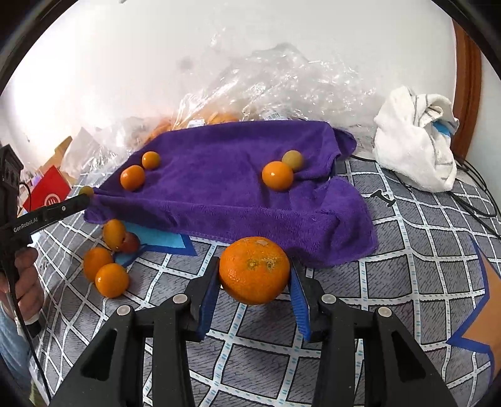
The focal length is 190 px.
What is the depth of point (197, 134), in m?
0.33
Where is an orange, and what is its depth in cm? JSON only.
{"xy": [254, 269], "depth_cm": 9.9}
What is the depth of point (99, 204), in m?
0.21
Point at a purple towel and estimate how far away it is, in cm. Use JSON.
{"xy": [207, 190], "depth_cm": 22.6}
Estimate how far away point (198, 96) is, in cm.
38.0
